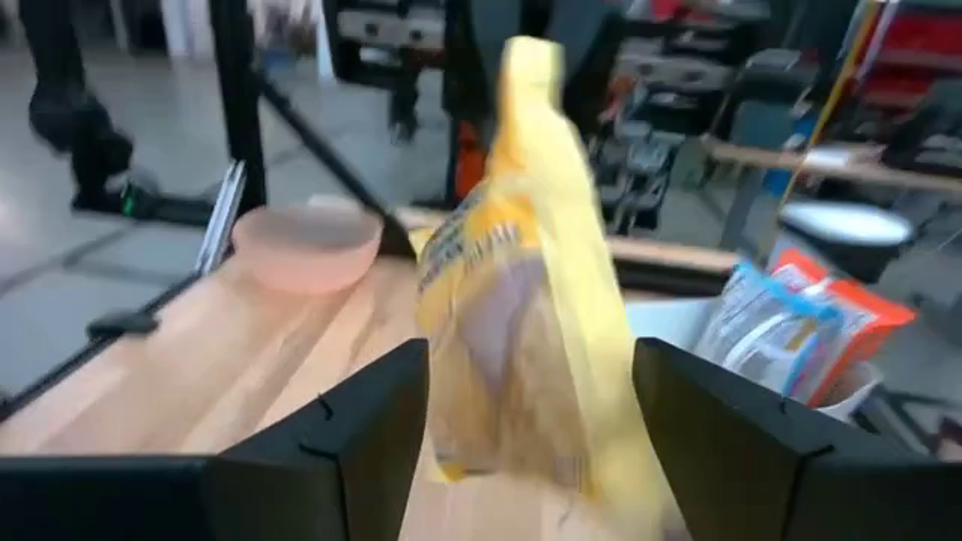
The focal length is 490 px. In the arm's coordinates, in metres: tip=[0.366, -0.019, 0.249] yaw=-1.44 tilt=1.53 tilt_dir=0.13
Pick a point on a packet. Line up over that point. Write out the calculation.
Packet: at (532, 412)
Spot straight below the gripper: (526, 381)
Error right in the picture ≈ 0.003 m
Error up in the picture ≈ 0.000 m
Picture right, in the arm's axes = (cos(yaw), sin(yaw)) = (cos(-1.44), sin(-1.44)) = (0.130, -0.991)
Picture up, in the arm's axes = (-sin(yaw), cos(yaw)) = (0.991, 0.130)
Move = error right × picture right + error up × picture up = 0.003 × (0.130, -0.991) + 0.000 × (0.991, 0.130) = (0.000, -0.003) m
Target = tip + move = (0.366, -0.019) + (0.000, -0.003) = (0.366, -0.022) m
Length of the move = √(0.000² + (-0.003)²) = 0.003 m
Lined up before moving (within 0.02 m)? 0.003 < 0.02, so yes
